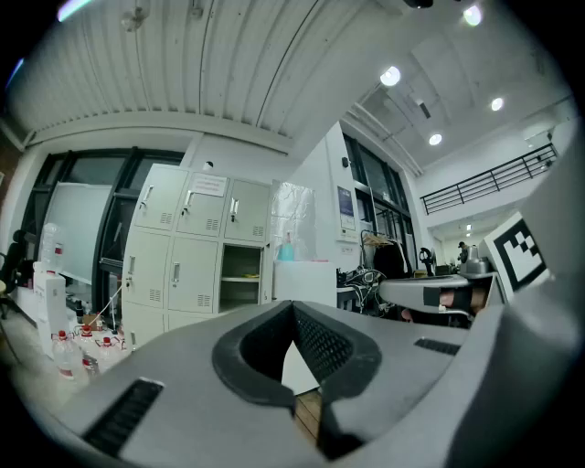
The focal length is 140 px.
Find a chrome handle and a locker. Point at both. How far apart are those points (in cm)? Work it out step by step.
Chrome handle: at (175, 265), depth ≈ 70.3 cm
Locker: at (249, 204), depth ≈ 100.0 cm
Offset in the image plane ≈ 58.4 cm
Depth offset = 100.0 - 70.3 = 29.7 cm
Total distance = √(offset in the image plane² + depth offset²) = √(58.4² + 29.7²) = 65.5 cm
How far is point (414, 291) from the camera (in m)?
0.110
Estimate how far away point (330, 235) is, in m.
1.767
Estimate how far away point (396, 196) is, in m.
3.008
